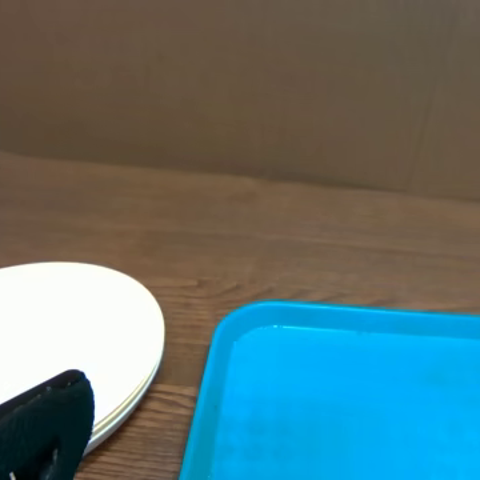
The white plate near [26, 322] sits 31.1 centimeters from the gripper's fingertips.
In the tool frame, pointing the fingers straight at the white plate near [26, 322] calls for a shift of 20.9 centimeters left and 12.6 centimeters down.
